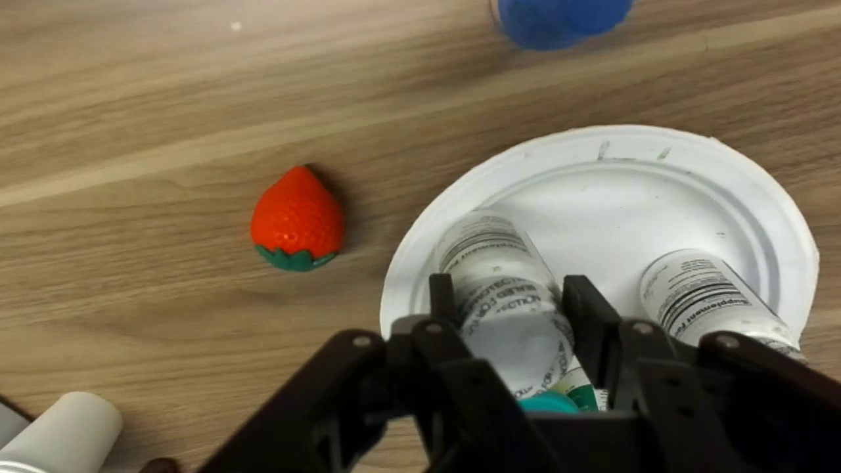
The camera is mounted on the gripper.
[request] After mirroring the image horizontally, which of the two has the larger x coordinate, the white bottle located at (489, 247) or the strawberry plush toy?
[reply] the strawberry plush toy
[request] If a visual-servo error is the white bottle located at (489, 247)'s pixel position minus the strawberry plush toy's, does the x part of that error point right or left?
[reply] right
